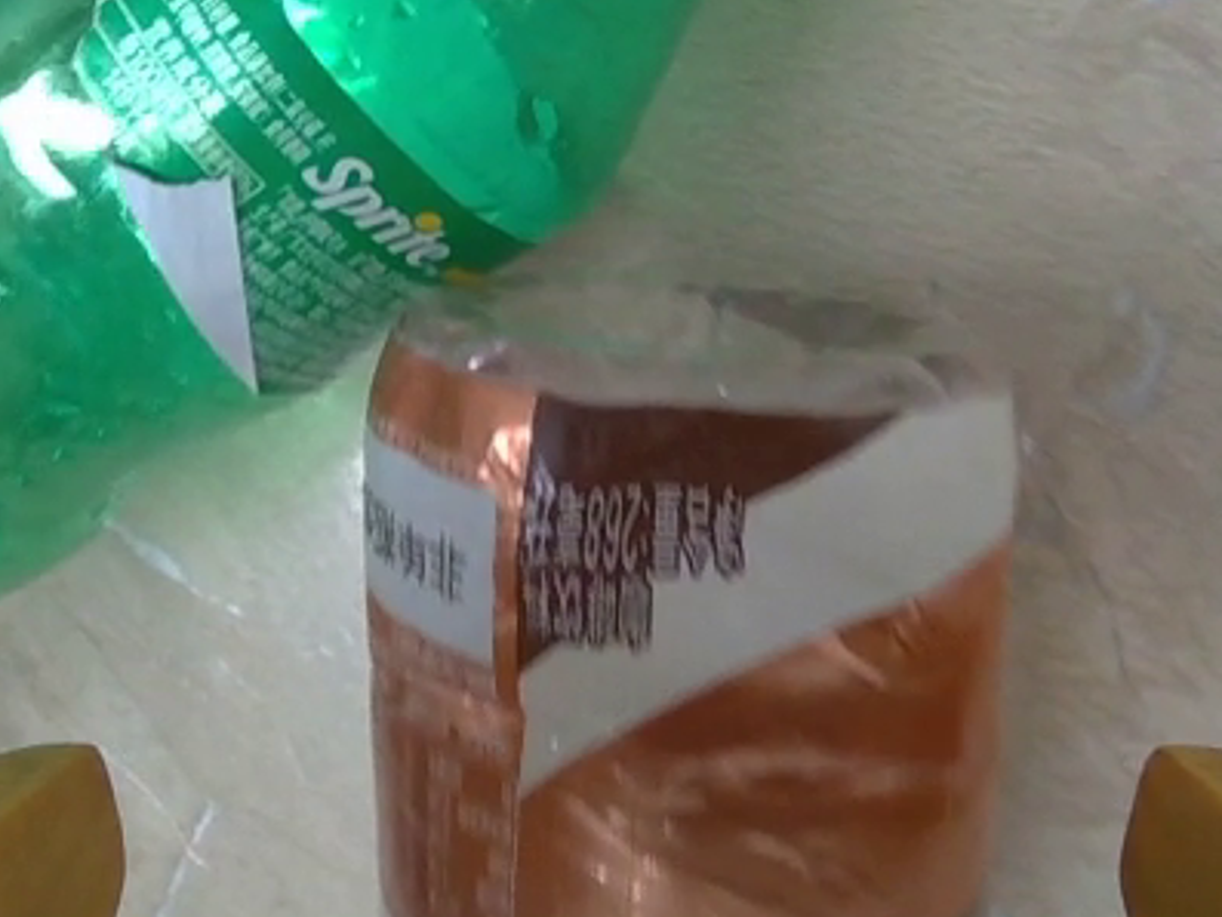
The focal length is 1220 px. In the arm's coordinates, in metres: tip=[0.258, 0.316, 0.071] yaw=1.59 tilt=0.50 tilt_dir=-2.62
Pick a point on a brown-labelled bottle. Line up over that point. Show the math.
Brown-labelled bottle: at (678, 770)
Spot straight below the gripper: (620, 802)
Gap right in the picture ≈ 0.006 m
Gap up in the picture ≈ 0.005 m
Picture right, in the arm's axes = (cos(yaw), sin(yaw)) = (cos(1.59), sin(1.59)) = (-0.019, 1.000)
Picture up, in the arm's axes = (-sin(yaw), cos(yaw)) = (-1.000, -0.019)
Move = gap right * picture right + gap up * picture up = 0.006 * (-0.019, 1.000) + 0.005 * (-1.000, -0.019) = (-0.005, 0.006) m
Goal = tip + move = (0.258, 0.316) + (-0.005, 0.006) = (0.253, 0.322) m
Length of the move = sqrt((-0.005)^2 + 0.006^2) = 0.008 m
Lined up before the move (within 0.02 m)? 0.008 < 0.02, so yes
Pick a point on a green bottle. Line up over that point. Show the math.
Green bottle: at (253, 93)
Spot straight below the gripper: (620, 802)
Gap right in the picture ≈ -0.030 m
Gap up in the picture ≈ 0.056 m
Picture right, in the arm's axes = (cos(yaw), sin(yaw)) = (cos(1.59), sin(1.59)) = (-0.019, 1.000)
Picture up, in the arm's axes = (-sin(yaw), cos(yaw)) = (-1.000, -0.019)
Move = gap right * picture right + gap up * picture up = -0.030 * (-0.019, 1.000) + 0.056 * (-1.000, -0.019) = (-0.055, -0.031) m
Goal = tip + move = (0.258, 0.316) + (-0.055, -0.031) = (0.203, 0.285) m
Length of the move = sqrt((-0.055)^2 + (-0.031)^2) = 0.063 m
Lined up before the move (within 0.02 m)? 0.063 >= 0.02, so no
